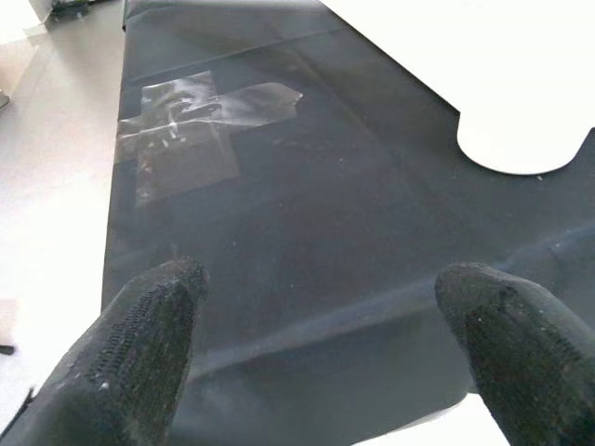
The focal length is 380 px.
The camera's distance to the spot at (366, 26) is greater than its distance to the spot at (418, 88) by 7.1 cm.
A string stretched from the spot at (295, 360) to the spot at (496, 216) would measure 13.7 cm.
Judging by eye, the spot at (538, 190) is 21.9 cm from the camera.
In camera coordinates, the spot at (368, 142) has a depth of 27.0 cm.
From the lens, the spot at (295, 360) is about 18.3 cm away.
Between the spot at (415, 134) and the spot at (496, 216), the one lying at greater depth is the spot at (415, 134).
As the crow flies, the spot at (366, 26) to the spot at (538, 190) is 25.2 cm.
As the crow flies, the spot at (368, 142) to the spot at (418, 88) is 8.1 cm.
